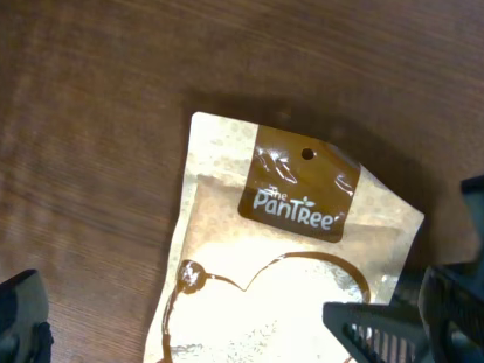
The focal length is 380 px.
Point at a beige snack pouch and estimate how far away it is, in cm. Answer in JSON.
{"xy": [294, 236], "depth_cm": 24.6}
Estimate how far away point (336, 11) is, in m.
0.28
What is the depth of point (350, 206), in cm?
24.3
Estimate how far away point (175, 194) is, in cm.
27.4
